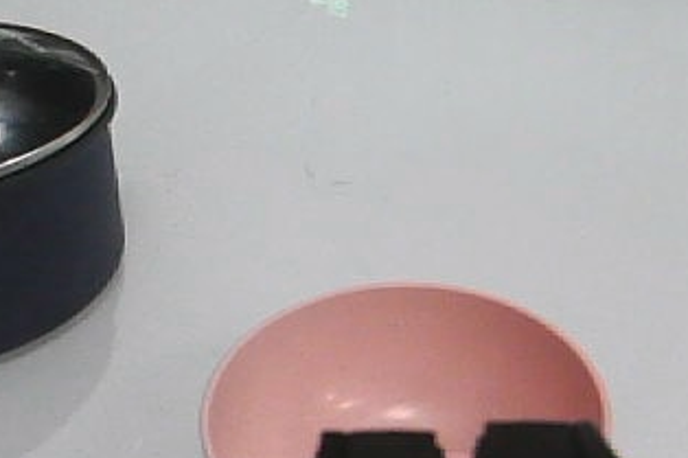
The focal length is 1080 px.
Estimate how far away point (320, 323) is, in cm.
40.4
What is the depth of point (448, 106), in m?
0.69
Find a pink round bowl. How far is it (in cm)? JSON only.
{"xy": [443, 360], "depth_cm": 41.8}
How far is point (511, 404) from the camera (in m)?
0.41
